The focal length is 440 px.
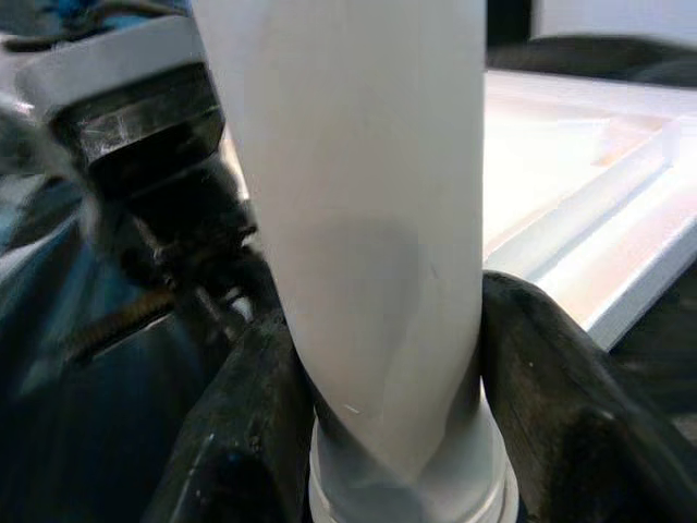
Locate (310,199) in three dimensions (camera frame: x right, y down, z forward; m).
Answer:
(-0.005, -0.008, 0.060)

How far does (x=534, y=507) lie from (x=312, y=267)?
0.047m

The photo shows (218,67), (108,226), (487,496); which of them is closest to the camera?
(218,67)

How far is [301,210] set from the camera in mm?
61

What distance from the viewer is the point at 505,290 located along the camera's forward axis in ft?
0.247

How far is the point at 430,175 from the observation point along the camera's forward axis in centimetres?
5.9

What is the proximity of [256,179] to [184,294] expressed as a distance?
0.303 feet

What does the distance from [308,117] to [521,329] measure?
4.4 centimetres

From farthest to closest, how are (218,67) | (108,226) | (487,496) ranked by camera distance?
(108,226) > (487,496) > (218,67)

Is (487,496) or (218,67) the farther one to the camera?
(487,496)

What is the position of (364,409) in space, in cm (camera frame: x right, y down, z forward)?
(0.3, 2.5, 7.3)

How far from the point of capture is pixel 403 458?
0.076 metres

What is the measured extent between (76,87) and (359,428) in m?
0.094

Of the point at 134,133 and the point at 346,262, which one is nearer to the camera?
the point at 346,262

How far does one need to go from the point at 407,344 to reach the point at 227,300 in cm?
9.2

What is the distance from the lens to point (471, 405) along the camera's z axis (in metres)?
0.079

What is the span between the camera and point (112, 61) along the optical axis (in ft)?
0.327

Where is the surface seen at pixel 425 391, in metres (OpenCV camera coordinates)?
(0.012, 0.022, 0.070)

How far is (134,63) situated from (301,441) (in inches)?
3.55

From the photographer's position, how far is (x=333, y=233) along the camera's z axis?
61mm

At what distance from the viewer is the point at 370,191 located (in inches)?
2.34

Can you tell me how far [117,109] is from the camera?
0.101 m

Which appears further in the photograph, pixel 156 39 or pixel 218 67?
pixel 156 39
